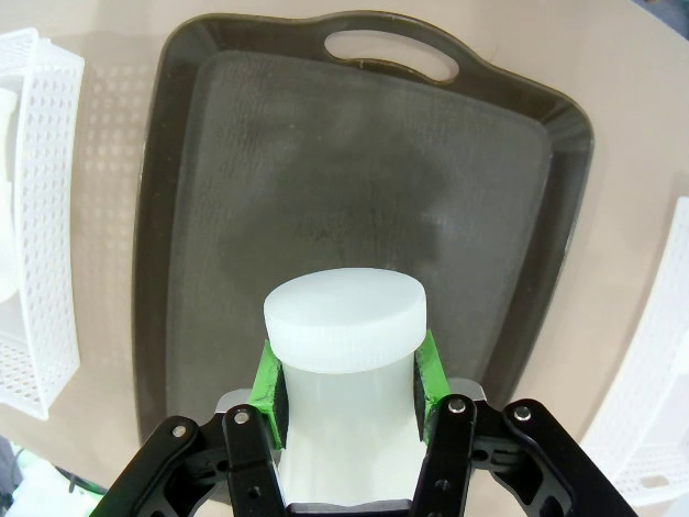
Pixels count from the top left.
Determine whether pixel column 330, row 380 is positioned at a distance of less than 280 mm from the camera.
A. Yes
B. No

A.

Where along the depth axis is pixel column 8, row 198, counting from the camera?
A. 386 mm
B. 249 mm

B.

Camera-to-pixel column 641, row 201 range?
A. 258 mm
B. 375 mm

A.

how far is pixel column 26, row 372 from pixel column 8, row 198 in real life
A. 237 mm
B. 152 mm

B.

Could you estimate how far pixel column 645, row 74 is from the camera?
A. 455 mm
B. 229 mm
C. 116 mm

B.

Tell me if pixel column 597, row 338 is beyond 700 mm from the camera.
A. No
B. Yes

A.

